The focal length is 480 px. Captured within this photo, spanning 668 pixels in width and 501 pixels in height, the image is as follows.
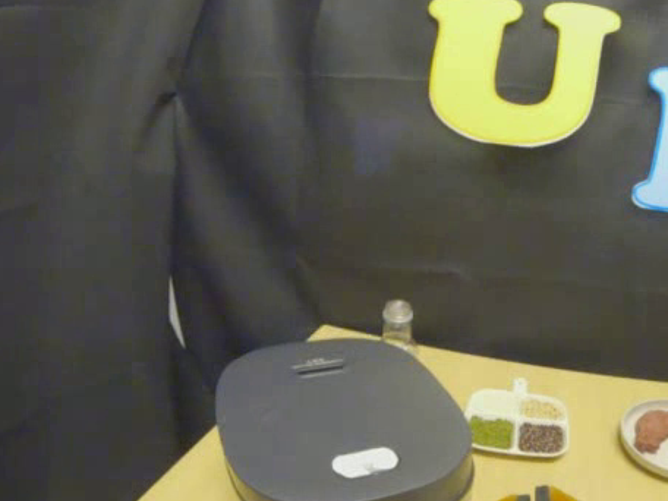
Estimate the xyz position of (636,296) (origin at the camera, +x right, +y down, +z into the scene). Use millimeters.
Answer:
(575, 102, 758)

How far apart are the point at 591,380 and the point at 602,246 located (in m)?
0.303

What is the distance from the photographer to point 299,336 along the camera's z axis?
1.093 metres

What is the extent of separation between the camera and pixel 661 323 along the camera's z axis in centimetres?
74.6

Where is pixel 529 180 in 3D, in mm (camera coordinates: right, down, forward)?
(355, -151, 805)

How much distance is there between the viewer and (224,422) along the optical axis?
41.5cm

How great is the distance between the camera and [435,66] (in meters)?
0.829

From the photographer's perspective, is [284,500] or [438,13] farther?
[438,13]

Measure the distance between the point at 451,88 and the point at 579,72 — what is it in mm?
242

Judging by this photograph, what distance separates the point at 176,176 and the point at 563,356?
0.956 metres

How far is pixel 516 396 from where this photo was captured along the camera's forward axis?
72.6 cm

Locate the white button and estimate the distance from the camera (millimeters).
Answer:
(365, 462), 361 millimeters

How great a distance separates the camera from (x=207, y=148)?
102.0cm

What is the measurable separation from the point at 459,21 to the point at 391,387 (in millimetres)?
751

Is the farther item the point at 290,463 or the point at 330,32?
the point at 330,32

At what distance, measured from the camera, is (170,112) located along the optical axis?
98.3 cm

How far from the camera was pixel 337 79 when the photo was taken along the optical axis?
916mm

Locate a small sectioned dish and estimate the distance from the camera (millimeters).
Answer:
(517, 422), 652 millimeters
